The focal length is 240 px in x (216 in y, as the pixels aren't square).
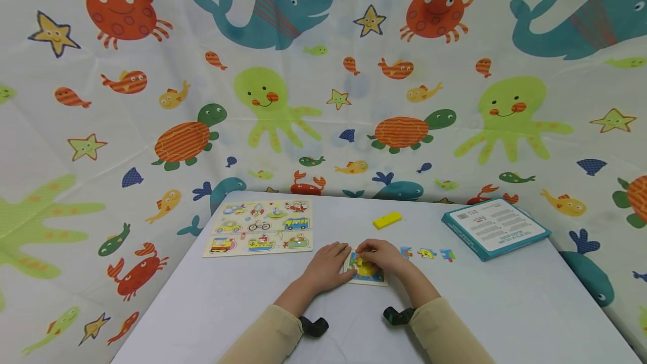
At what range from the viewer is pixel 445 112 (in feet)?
2.06

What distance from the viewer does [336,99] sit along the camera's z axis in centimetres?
62.7

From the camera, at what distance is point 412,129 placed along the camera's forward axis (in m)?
0.67

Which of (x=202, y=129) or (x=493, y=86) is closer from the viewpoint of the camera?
(x=493, y=86)

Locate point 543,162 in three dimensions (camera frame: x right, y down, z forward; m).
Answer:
(0.582, -0.062, 0.641)

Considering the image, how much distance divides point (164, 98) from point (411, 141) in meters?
0.65

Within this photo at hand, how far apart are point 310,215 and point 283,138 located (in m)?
0.28

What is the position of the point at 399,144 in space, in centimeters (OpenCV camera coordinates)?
(21.3, -12.6, 71.1)

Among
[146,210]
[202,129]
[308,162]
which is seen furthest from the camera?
[308,162]

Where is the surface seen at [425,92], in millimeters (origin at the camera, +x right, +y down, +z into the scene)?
(243, -252, 596)

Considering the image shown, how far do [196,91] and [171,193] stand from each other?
313 mm

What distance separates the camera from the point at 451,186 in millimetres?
788

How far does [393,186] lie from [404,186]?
3.9 cm

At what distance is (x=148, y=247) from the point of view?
2.055ft

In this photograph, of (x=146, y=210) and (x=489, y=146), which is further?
(x=489, y=146)

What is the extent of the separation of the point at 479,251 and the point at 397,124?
0.44m

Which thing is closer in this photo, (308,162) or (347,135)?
(347,135)

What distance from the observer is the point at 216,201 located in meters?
0.81

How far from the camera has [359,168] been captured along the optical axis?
0.79 metres

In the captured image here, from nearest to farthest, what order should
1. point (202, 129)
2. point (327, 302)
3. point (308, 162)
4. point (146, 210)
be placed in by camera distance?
point (327, 302) → point (146, 210) → point (202, 129) → point (308, 162)

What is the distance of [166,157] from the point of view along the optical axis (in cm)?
61.4

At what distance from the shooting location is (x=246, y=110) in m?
0.66

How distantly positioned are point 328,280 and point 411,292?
0.18m
